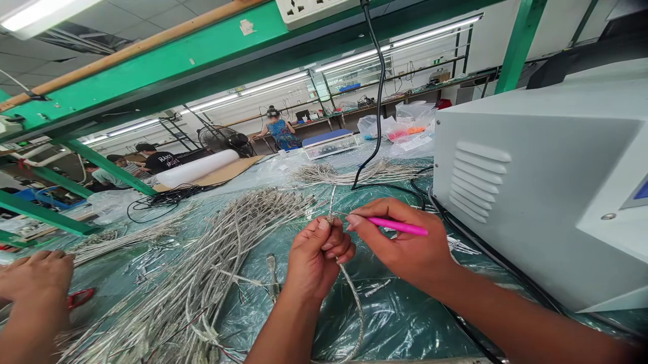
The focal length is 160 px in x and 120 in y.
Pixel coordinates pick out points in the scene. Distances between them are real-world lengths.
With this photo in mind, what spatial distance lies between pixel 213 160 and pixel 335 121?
9.492 feet

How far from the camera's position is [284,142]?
2626 mm

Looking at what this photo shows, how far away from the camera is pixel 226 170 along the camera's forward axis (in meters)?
1.120

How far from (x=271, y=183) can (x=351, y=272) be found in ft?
1.937

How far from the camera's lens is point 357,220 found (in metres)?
0.159

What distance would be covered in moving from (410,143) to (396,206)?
0.637 metres

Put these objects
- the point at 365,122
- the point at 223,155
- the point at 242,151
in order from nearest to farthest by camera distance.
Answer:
1. the point at 365,122
2. the point at 223,155
3. the point at 242,151

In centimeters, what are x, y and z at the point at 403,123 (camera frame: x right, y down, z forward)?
(40.3, -42.3, 84.8)

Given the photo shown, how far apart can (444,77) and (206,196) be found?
169.10 inches

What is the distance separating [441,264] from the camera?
13.5 centimetres

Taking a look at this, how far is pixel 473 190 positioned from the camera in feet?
0.733

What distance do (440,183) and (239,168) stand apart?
117.1 cm

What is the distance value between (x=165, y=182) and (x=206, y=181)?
0.914 feet

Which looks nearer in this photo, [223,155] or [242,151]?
[223,155]

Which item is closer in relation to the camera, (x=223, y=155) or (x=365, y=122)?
(x=365, y=122)

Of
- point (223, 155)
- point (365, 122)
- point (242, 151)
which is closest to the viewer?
point (365, 122)

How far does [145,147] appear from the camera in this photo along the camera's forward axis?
2.775 m

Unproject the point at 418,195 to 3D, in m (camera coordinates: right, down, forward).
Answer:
(0.229, 0.040, 0.402)

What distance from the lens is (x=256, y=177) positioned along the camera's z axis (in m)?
0.859

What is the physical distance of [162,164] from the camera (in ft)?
10.259

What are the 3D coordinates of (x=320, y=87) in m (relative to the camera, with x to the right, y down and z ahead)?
(-0.127, -2.340, 2.941)

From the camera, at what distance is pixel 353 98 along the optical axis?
297.2 centimetres
